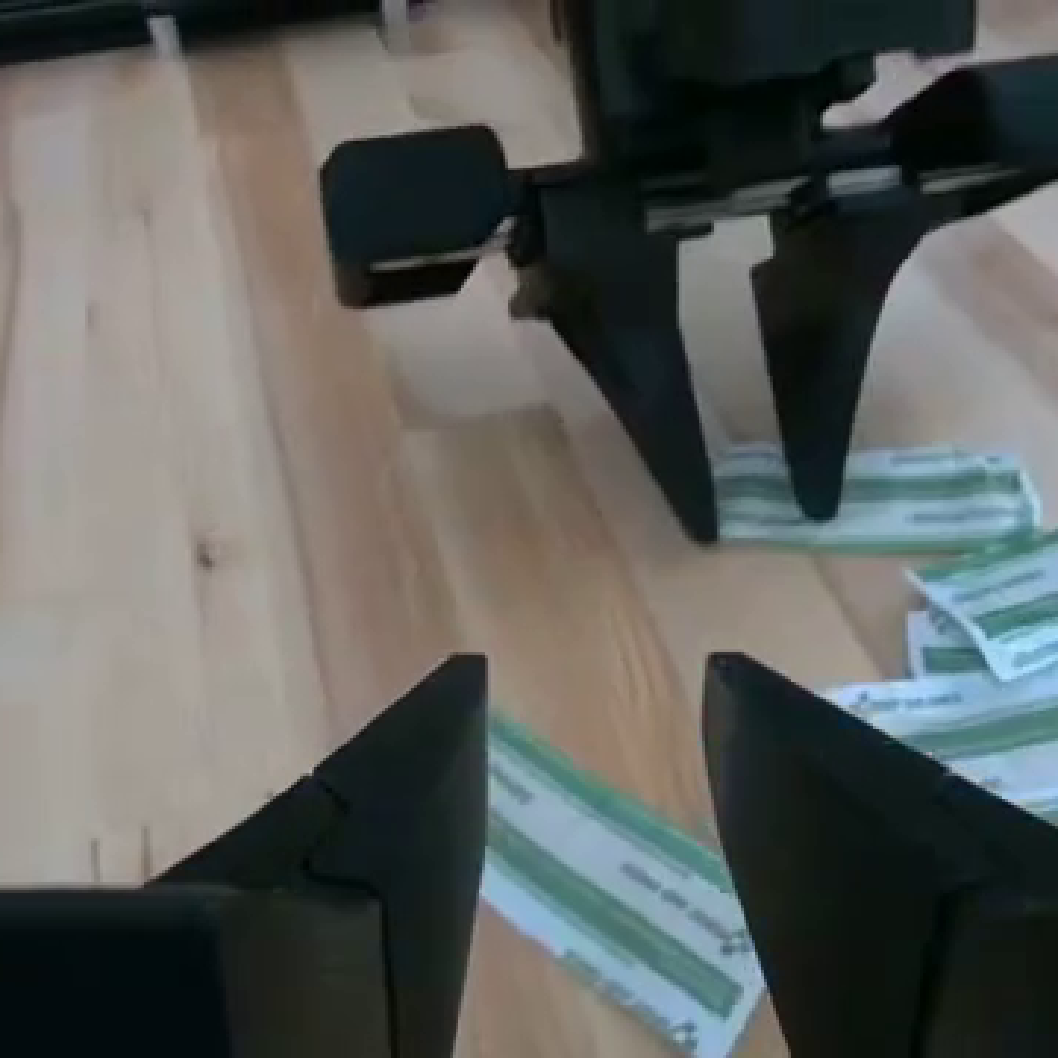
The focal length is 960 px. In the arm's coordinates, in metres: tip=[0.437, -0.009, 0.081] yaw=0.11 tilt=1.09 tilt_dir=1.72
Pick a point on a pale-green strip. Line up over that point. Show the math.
Pale-green strip: at (615, 924)
Going straight down, the gripper lands at: (616, 968)
Offset right in the picture ≈ 0.001 m
Offset up in the picture ≈ 0.008 m
Picture right, in the arm's axes = (cos(yaw), sin(yaw)) = (cos(0.11), sin(0.11)) = (0.994, 0.110)
Picture up, in the arm's axes = (-sin(yaw), cos(yaw)) = (-0.110, 0.994)
Move = offset right × picture right + offset up × picture up = 0.001 × (0.994, 0.110) + 0.008 × (-0.110, 0.994) = (0.000, 0.008) m
Goal = tip + move = (0.437, -0.009) + (0.000, 0.008) = (0.437, -0.001) m
Length of the move = √(0.000² + 0.008²) = 0.008 m
Already lined up (within 0.02 m)? 0.008 < 0.02, so yes
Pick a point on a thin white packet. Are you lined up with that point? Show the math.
Thin white packet: at (1053, 592)
Going straight down, the gripper lands at: (616, 968)
Offset right in the picture ≈ 0.108 m
Offset up in the picture ≈ 0.080 m
Picture right, in the arm's axes = (cos(yaw), sin(yaw)) = (cos(0.11), sin(0.11)) = (0.994, 0.110)
Picture up, in the arm's axes = (-sin(yaw), cos(yaw)) = (-0.110, 0.994)
Move = offset right × picture right + offset up × picture up = 0.108 × (0.994, 0.110) + 0.080 × (-0.110, 0.994) = (0.099, 0.091) m
Goal = tip + move = (0.437, -0.009) + (0.099, 0.091) = (0.536, 0.082) m
Length of the move = √(0.099² + 0.091²) = 0.134 m
Lined up (within 0.02 m)? 0.134 ≥ 0.02, so no
